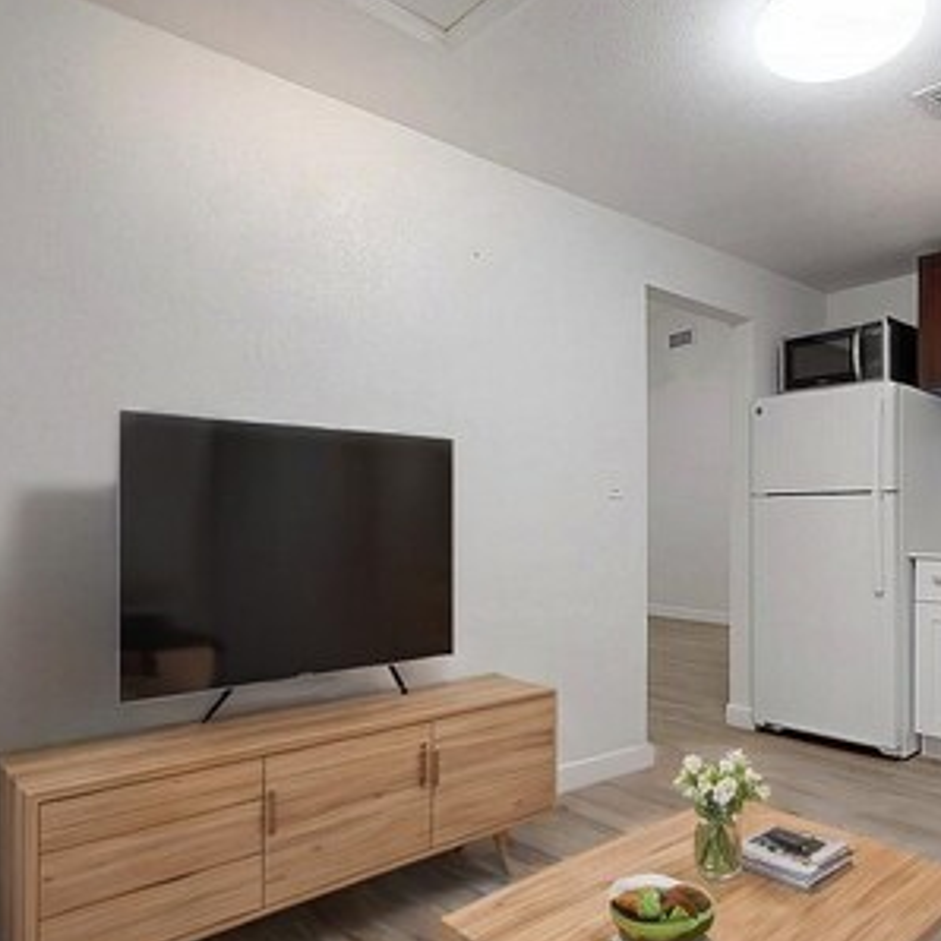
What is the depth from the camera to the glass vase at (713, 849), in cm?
167.5
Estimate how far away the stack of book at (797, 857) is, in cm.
171.4
